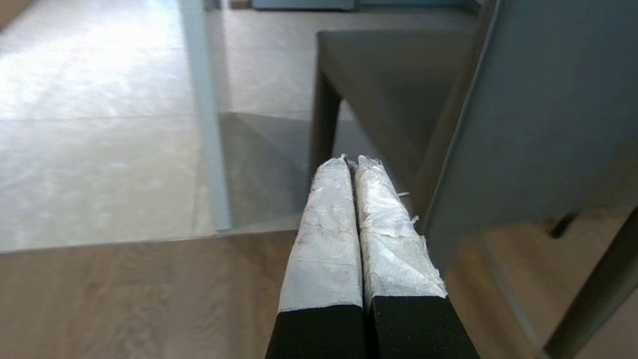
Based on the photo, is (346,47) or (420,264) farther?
(346,47)

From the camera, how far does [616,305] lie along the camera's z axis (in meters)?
0.611

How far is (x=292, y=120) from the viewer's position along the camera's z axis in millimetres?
1517

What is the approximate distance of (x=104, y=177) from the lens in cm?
121.0

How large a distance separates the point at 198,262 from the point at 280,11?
1.876 m

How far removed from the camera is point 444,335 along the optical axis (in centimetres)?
7.7

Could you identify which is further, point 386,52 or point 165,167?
point 165,167

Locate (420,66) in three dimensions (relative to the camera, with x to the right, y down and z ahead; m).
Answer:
(0.148, -0.166, 0.590)

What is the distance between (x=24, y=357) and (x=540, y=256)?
1.271 metres

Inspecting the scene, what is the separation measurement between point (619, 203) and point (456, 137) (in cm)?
24.8

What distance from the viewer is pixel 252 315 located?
2.946 feet

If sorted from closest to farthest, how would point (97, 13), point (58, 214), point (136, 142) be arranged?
point (58, 214), point (136, 142), point (97, 13)

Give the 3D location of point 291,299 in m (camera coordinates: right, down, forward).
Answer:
(-0.006, 0.026, 0.084)

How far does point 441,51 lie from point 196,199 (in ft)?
2.648

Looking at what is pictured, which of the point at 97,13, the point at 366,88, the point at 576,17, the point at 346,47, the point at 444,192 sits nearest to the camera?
the point at 576,17

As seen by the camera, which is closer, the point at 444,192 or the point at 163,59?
the point at 444,192

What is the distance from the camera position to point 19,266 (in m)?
0.952

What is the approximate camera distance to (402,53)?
630 millimetres

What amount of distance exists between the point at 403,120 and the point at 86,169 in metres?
1.127

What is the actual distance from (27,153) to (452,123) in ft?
4.668

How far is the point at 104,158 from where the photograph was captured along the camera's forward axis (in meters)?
1.276

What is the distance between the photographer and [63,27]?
6.751ft

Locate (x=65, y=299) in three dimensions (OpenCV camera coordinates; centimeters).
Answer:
(-58.4, 27.7, 89.3)
